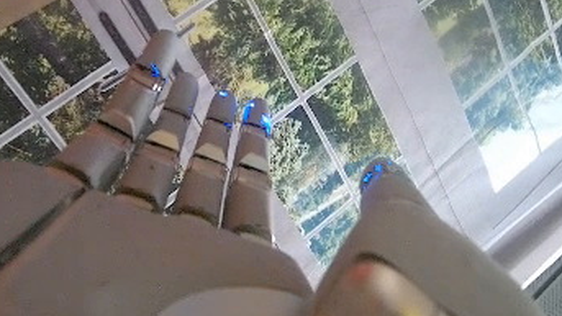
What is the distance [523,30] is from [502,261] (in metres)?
0.441

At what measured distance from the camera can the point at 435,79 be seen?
0.687 meters

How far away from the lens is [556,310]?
1.572 m

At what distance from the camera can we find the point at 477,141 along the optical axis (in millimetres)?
753

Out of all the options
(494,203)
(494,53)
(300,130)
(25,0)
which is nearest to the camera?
(25,0)

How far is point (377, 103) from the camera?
0.651 metres

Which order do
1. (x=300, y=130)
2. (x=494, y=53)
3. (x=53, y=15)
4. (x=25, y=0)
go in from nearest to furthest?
1. (x=25, y=0)
2. (x=53, y=15)
3. (x=300, y=130)
4. (x=494, y=53)

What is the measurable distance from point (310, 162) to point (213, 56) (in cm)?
23.0

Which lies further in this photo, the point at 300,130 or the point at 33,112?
the point at 300,130

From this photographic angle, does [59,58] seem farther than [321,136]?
No

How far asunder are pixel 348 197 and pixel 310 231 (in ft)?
0.287

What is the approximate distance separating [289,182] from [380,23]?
0.292 meters

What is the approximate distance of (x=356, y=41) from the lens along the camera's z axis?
612 millimetres

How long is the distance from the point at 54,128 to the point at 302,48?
1.239 ft

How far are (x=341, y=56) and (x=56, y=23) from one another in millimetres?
424

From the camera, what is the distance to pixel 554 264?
1634mm

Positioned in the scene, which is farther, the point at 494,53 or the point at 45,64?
the point at 494,53

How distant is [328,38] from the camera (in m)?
0.593

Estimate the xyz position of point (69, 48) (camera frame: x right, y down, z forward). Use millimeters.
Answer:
(-279, -133, 449)

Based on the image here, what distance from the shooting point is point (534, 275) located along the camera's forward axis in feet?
2.843

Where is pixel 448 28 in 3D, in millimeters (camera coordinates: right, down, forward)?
(298, -218, 677)

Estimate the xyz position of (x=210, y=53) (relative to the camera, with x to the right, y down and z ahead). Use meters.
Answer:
(-0.105, -0.144, 0.524)

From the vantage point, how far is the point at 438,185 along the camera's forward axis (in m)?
0.738
